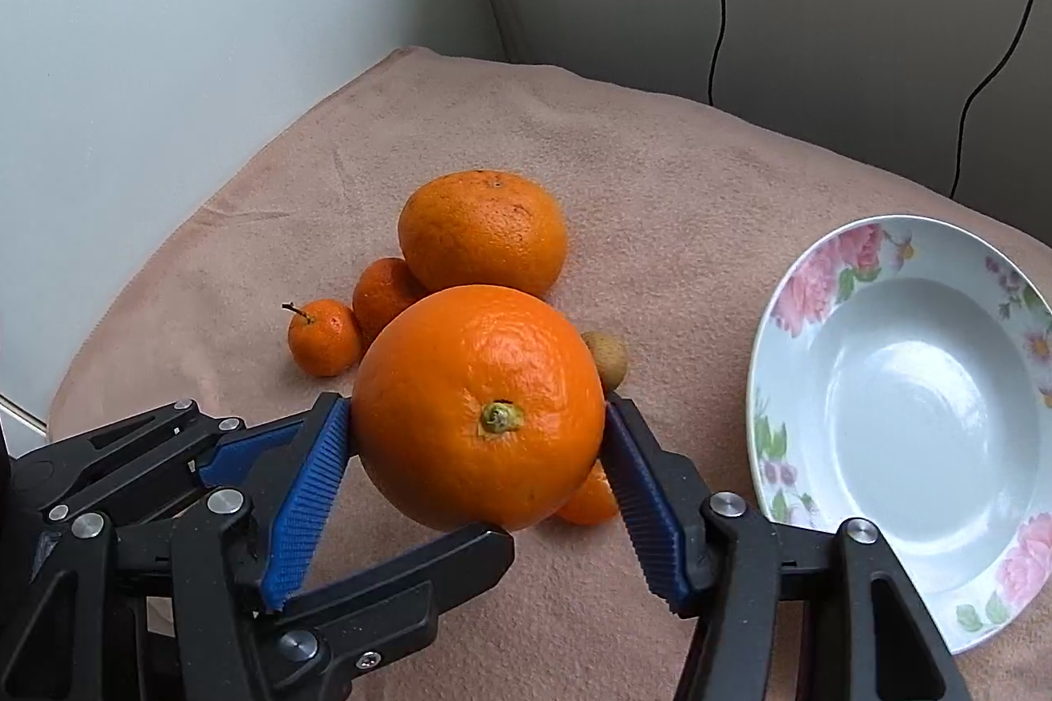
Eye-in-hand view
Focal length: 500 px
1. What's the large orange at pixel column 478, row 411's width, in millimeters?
~56 mm
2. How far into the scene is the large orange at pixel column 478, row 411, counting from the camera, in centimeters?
~9.2 cm
